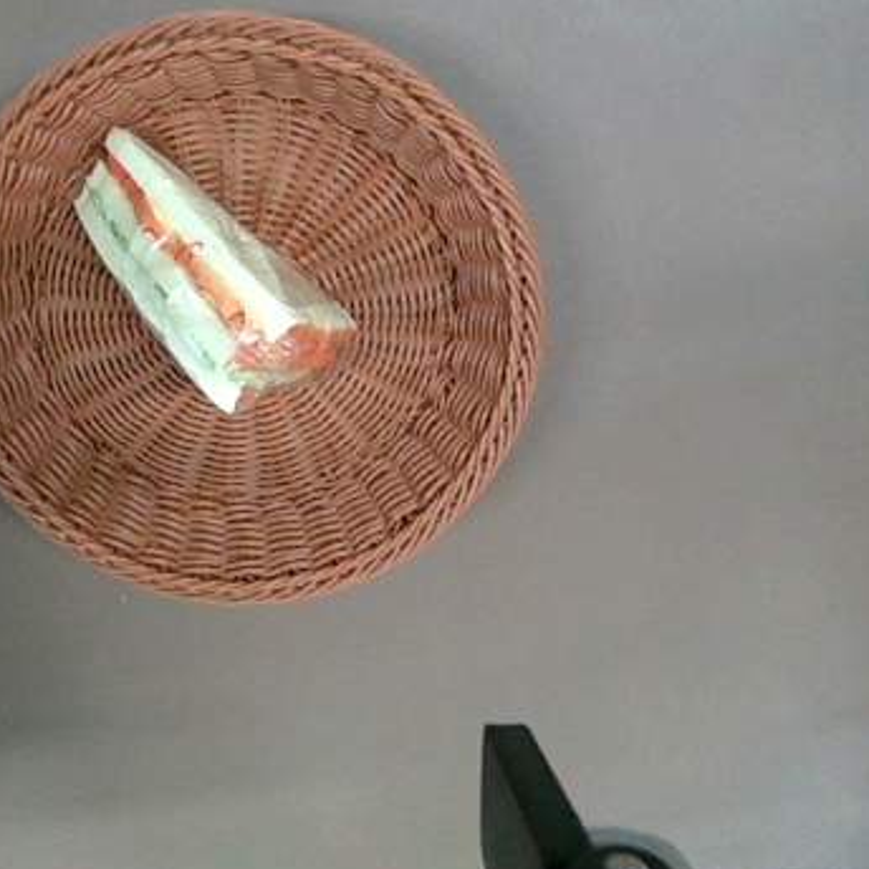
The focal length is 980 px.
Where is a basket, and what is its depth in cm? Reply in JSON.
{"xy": [294, 498], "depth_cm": 54.3}
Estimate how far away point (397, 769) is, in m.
0.616
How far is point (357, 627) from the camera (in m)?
0.584
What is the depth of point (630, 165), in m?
0.509
